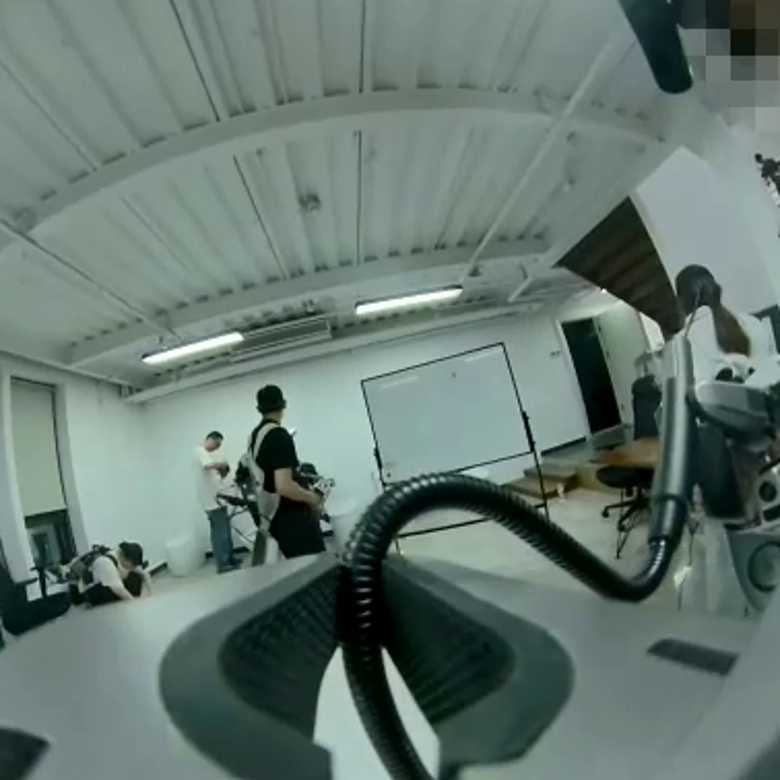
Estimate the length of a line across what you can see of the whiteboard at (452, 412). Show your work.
True span ≈ 113.5 cm
Opposite edges: (374, 431), (516, 398)
Apparent span = sqrt((516 - 374)^2 + (431 - 398)^2) = 146 px
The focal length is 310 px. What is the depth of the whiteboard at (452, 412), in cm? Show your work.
Distance = focal length * true span / apparent span = 310 * 113.5 / 146 = 241.0 cm
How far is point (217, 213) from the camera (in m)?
1.732
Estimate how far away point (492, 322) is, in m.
4.296
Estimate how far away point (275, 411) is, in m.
1.804
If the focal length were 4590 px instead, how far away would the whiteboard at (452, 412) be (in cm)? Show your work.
Distance = focal length * true span / apparent span = 4590 * 113.5 / 146 = 3568.3 cm
